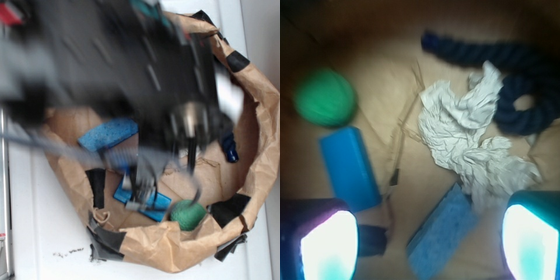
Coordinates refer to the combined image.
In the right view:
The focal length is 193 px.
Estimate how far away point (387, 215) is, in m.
0.16
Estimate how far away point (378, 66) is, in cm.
15.6
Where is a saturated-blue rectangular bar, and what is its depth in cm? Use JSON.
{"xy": [349, 167], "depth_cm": 14.0}
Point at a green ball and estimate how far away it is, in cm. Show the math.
Location: (324, 97)
Opposite edges: (305, 80), (348, 122)
Size in the image = √((348 - 305)² + (122 - 80)²) = 60 px
Physical size ≈ 4.0 cm
Depth = focal length · physical size / size in the image = 193 · 4.0 / 60 = 12.9 cm
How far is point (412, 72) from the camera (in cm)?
15.5
